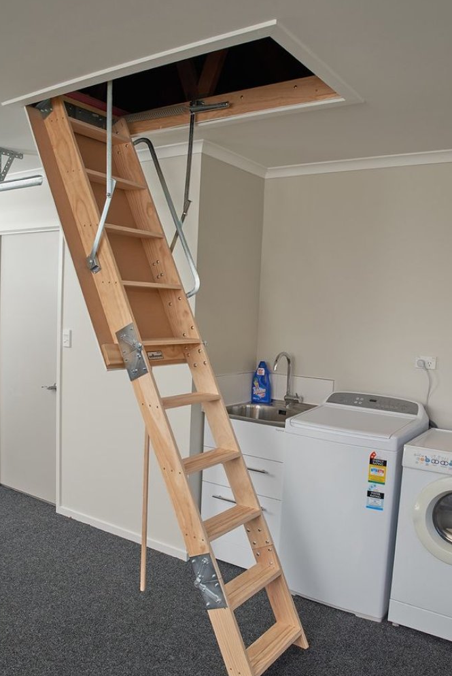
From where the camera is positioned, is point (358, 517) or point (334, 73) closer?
point (334, 73)

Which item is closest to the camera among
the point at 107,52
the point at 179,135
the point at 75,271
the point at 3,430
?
the point at 107,52

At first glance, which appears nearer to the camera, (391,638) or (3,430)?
(391,638)

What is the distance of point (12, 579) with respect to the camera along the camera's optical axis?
10.4 ft

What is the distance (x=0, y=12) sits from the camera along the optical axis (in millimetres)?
1916

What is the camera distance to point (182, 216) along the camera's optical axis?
3065mm

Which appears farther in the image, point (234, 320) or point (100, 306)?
point (234, 320)

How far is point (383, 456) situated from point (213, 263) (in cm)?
152

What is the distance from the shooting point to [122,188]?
293 centimetres

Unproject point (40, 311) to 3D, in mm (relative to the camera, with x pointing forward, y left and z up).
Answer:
(4313, 1382, 198)

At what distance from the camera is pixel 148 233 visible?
2801 millimetres

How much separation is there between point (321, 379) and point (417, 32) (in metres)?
2.19

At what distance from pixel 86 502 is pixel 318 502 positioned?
1786mm

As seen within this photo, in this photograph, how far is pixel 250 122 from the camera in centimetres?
290

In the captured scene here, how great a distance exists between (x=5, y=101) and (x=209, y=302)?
1.48 meters

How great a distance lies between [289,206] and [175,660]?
2.72 metres

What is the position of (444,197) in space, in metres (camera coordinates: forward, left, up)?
(3.25, -1.25, 0.80)

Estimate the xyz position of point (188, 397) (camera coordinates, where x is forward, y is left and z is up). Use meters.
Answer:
(2.68, 0.17, -0.28)

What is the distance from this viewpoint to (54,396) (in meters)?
4.25

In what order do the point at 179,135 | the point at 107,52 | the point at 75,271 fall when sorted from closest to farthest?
the point at 107,52 < the point at 75,271 < the point at 179,135

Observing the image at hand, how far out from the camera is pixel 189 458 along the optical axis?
251 centimetres

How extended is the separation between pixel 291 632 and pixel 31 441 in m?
2.66

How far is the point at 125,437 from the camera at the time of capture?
3670 mm
